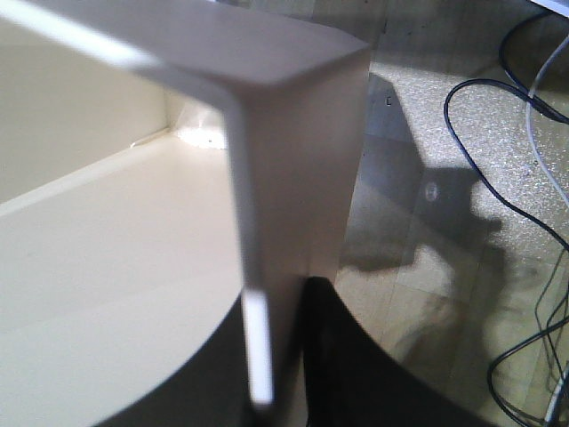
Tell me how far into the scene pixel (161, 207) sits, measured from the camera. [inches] 17.1
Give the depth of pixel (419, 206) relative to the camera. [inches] 30.9
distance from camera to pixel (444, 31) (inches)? 29.9
